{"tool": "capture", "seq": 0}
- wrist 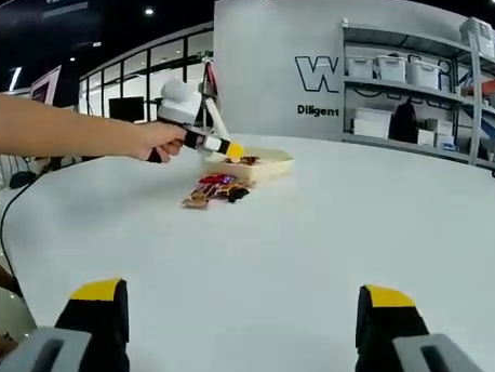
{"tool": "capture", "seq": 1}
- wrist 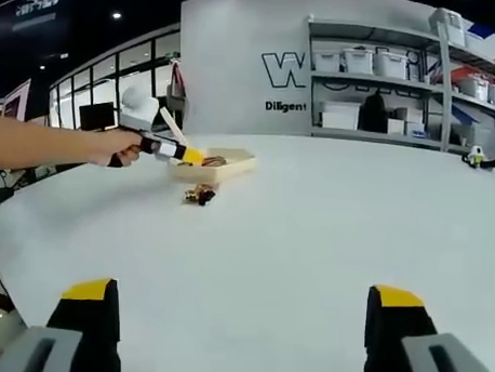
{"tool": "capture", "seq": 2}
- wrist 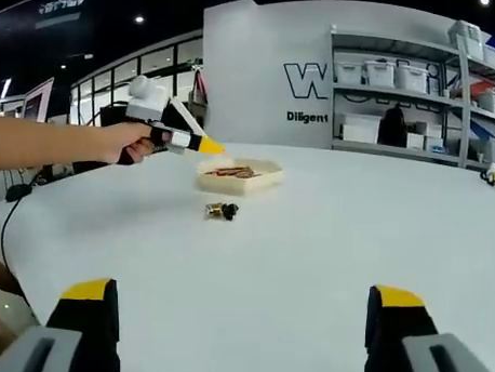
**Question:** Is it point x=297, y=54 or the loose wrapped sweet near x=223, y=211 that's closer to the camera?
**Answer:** The loose wrapped sweet near x=223, y=211.

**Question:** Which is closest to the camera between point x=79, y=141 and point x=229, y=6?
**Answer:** Point x=79, y=141.

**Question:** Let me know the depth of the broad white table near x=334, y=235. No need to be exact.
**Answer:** About 29 centimetres.

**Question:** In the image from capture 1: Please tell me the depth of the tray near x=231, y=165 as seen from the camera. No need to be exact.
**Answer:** About 45 centimetres.

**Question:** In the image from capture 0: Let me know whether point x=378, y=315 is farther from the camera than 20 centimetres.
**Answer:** No.

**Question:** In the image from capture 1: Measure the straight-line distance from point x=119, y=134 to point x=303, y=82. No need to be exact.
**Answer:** About 252 centimetres.

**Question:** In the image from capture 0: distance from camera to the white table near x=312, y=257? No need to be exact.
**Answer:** About 21 centimetres.

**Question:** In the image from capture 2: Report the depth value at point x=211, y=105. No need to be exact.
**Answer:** About 277 centimetres.

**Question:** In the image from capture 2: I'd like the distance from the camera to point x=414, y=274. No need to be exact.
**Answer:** About 19 centimetres.

